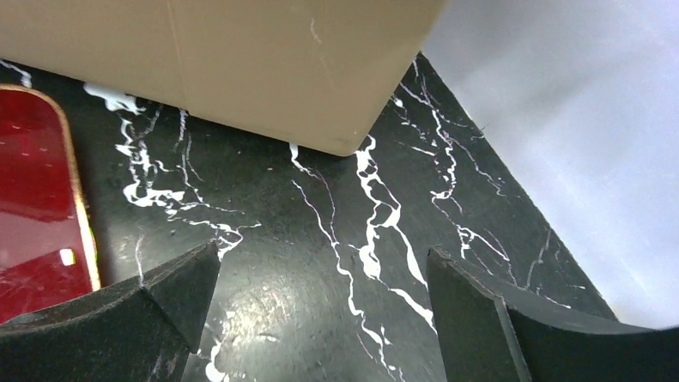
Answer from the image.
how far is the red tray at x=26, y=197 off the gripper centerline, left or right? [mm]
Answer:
About 153 millimeters to the left, I think.
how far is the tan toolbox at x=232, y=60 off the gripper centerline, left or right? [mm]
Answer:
About 43 millimeters to the left, I think.
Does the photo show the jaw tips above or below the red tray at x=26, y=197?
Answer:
The jaw tips appear below the red tray at x=26, y=197 in the photo.
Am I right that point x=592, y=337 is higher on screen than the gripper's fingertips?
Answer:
No.
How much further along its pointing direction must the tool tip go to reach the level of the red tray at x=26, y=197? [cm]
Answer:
Close to 4.7 centimeters.
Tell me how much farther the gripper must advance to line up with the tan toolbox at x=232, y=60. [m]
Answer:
0.088 meters along the approach axis.
